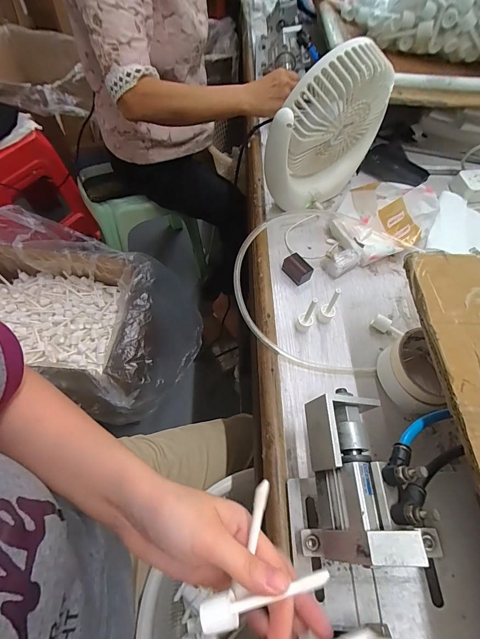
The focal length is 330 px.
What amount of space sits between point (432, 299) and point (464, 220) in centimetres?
35.4

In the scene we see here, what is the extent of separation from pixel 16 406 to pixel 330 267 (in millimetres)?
400

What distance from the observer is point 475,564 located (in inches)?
10.48

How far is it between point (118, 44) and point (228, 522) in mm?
678

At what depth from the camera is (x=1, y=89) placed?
1.15 meters

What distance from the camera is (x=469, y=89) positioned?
0.53 m

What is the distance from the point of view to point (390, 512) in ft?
0.81

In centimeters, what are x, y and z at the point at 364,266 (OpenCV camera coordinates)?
(18.4, -7.9, 49.4)

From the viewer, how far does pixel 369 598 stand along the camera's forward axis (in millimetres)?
271

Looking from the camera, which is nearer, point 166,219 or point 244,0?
point 244,0

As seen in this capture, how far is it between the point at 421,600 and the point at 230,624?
0.16 meters

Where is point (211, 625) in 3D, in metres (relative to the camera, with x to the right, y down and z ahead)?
(-0.017, 0.186, 0.203)

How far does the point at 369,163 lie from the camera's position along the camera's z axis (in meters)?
0.61

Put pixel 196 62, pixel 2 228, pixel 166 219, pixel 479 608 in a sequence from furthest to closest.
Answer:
pixel 166 219, pixel 2 228, pixel 196 62, pixel 479 608

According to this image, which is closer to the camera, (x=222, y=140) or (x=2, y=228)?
(x=2, y=228)

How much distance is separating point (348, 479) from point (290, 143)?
38.7 cm

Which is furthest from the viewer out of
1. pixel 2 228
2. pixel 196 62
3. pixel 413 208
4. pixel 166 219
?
pixel 166 219

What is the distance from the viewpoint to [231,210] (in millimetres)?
922

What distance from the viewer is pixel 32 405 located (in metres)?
0.28

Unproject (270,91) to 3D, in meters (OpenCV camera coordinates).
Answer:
(0.054, -0.397, 0.578)

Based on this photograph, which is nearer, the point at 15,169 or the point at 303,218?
the point at 303,218

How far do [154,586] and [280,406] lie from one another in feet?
1.02

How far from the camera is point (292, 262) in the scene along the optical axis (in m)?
0.47
